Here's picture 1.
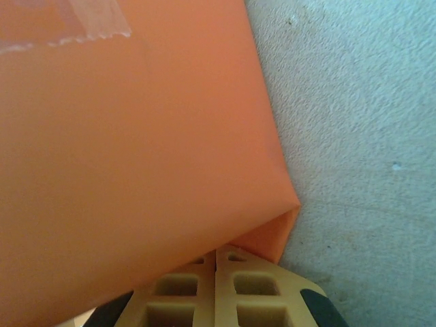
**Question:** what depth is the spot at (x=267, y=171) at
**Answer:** Depth: 68 millimeters.

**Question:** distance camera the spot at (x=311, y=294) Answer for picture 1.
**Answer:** Depth: 62 millimeters.

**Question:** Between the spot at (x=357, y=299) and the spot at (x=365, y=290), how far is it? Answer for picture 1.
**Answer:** Estimated: 4 millimeters.

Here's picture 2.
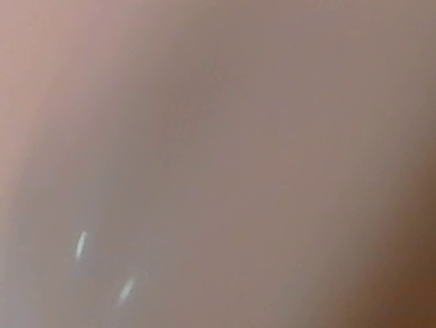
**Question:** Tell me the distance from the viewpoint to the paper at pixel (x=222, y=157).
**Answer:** The camera is 83 millimeters from the paper at pixel (x=222, y=157).

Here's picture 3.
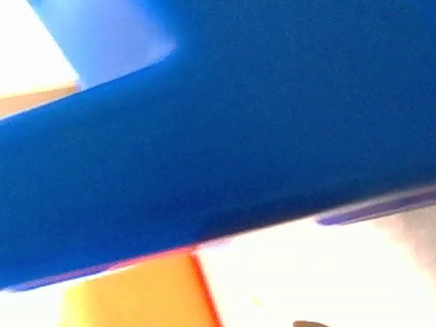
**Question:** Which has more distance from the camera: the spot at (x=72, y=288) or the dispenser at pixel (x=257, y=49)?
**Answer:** the spot at (x=72, y=288)

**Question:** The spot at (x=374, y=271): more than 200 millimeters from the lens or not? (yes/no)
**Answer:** No

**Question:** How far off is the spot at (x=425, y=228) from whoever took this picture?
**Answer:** Maybe 89 millimeters.

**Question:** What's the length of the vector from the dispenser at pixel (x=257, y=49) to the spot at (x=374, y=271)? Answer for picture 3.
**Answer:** 75 millimeters or so.

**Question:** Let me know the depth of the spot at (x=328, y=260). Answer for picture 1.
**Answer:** Approximately 69 millimeters.

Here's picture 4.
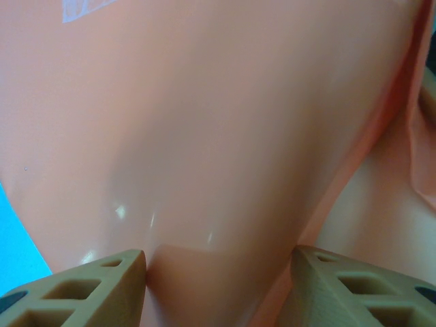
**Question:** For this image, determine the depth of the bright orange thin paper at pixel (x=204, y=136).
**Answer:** Depth: 88 millimeters.

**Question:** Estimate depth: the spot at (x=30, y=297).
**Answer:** Depth: 63 millimeters.

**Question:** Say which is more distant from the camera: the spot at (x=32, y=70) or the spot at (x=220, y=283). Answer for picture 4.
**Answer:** The spot at (x=32, y=70), it's more distant.

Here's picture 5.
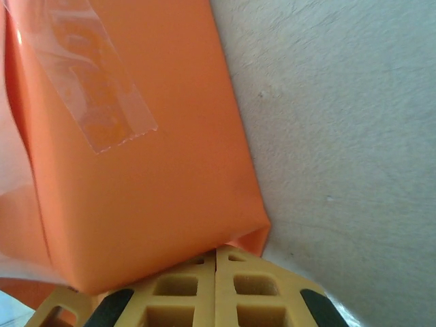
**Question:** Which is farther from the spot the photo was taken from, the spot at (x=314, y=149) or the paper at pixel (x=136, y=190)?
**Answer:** The more distant is the spot at (x=314, y=149).

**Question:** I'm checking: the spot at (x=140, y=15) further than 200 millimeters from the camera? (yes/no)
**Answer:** No

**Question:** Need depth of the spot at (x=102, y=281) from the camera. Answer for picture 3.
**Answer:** I'd say 259 millimeters.

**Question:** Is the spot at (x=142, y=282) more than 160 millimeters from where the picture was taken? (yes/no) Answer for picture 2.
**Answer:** No

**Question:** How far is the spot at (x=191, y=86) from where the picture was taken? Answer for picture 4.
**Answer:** Maybe 94 millimeters.

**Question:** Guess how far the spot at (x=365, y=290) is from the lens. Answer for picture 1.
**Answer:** Roughly 64 millimeters from the viewpoint.

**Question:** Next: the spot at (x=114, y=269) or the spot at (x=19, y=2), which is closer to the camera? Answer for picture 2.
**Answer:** The spot at (x=114, y=269) sits closer.

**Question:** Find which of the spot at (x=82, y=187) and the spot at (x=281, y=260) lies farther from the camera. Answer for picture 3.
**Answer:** I think the spot at (x=281, y=260).

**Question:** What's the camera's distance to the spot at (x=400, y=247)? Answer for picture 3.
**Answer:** Looks like 98 millimeters.

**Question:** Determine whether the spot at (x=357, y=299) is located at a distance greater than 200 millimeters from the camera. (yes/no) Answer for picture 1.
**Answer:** No

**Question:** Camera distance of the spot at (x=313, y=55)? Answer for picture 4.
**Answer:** It's about 77 millimeters away.

